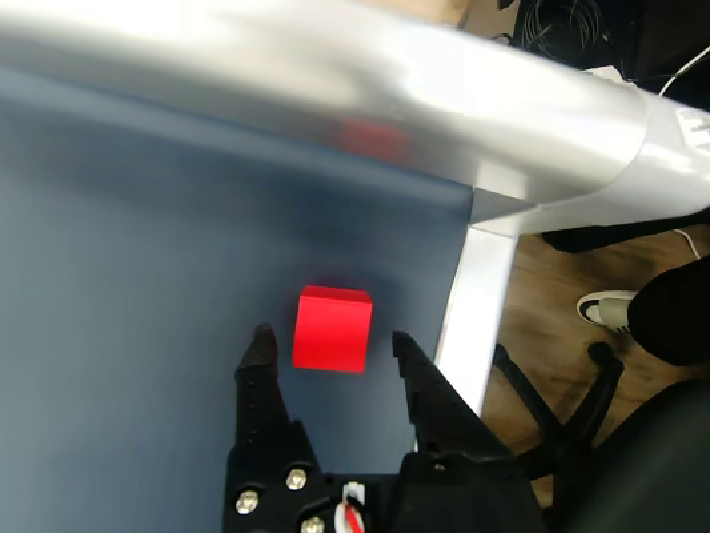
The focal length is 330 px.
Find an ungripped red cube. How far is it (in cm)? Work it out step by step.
Location: (333, 329)
Endpoints: (295, 325), (367, 333)
Size in pixels = √((367 − 295)² + (333 − 325)²) = 72 px
Physical size ≈ 3.3 cm
Distance from the camera = focal length × physical size ÷ size in pixels = 330 × 3.3 ÷ 72 = 15.1 cm
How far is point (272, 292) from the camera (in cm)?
18.8
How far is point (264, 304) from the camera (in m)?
0.19
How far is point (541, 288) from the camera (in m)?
1.01
